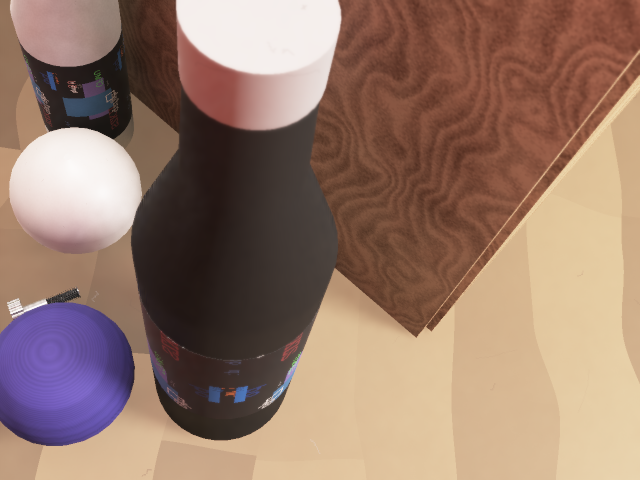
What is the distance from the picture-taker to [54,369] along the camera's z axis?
277mm

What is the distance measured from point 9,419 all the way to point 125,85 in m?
0.158

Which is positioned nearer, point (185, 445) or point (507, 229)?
point (507, 229)

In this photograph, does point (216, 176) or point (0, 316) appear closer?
point (216, 176)

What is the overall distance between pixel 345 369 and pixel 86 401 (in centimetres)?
12.1

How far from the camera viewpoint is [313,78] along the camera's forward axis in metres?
0.139

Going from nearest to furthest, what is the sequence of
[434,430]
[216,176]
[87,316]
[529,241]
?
[216,176] → [87,316] → [434,430] → [529,241]

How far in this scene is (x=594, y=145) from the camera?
432mm

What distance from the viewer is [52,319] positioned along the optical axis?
11.32 inches

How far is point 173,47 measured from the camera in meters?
0.337

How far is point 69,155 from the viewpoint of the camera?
0.316 m

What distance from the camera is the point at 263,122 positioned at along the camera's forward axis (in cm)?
14.4

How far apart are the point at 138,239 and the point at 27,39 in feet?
0.470

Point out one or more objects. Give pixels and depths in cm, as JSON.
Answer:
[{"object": "bottle", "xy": [238, 214], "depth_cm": 17.5}]

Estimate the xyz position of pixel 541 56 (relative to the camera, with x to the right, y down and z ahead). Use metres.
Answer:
(0.059, -0.049, 0.201)

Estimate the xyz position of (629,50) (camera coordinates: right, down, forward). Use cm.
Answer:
(7.4, -4.6, 18.2)

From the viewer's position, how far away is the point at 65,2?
0.291 meters
